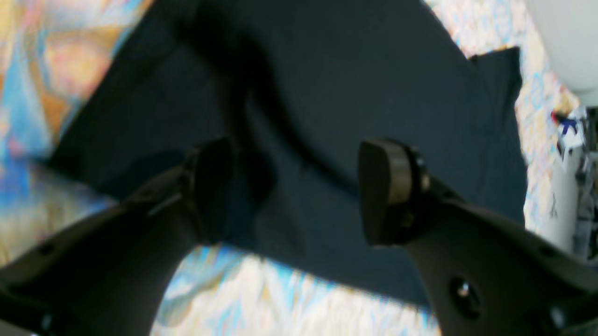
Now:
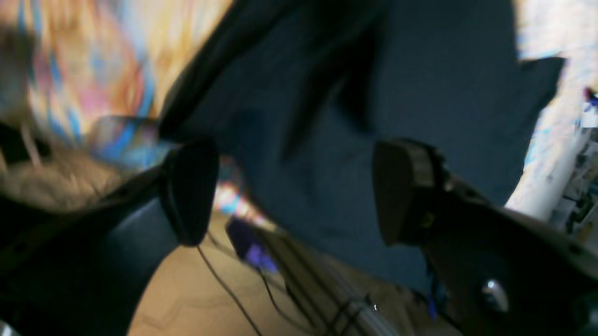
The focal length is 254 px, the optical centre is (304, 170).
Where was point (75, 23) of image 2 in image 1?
out of view
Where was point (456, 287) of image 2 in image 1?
on the gripper
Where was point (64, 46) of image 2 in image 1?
out of view
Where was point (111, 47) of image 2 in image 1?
out of view
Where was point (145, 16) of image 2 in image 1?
out of view
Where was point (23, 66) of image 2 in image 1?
out of view
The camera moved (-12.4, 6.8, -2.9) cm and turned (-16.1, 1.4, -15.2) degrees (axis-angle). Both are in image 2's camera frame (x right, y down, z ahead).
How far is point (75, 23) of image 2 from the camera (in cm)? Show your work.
Same point in image 1: out of view, so can't triangulate
Depth ≈ 11.5 cm
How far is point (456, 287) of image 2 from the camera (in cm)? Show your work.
Same point in image 1: it moves with the camera, so can't triangulate
Depth ≈ 6.9 cm
